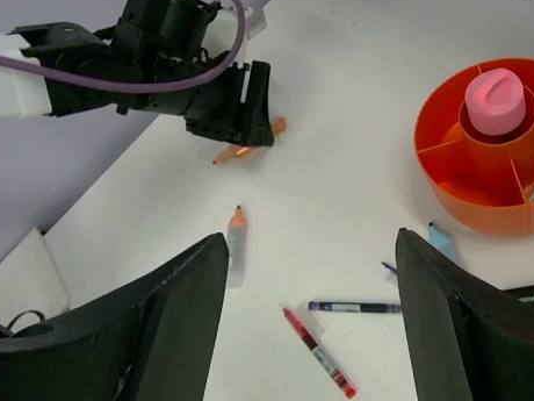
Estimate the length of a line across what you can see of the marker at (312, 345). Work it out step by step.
Actual size ≈ 11.6 cm
Edge pixels: (282, 308), (353, 395)
Size in the image = sqrt((353 - 282)^2 + (395 - 308)^2) = 112 px
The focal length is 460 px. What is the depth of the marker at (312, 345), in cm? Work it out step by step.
Distance = focal length * actual size / size in the image = 460 * 11.6 / 112 = 47.6 cm
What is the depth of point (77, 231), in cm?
68.6
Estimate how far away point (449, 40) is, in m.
0.567
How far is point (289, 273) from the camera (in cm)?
51.2
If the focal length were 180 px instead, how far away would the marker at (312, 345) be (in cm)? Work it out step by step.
Distance = focal length * actual size / size in the image = 180 * 11.6 / 112 = 18.6 cm
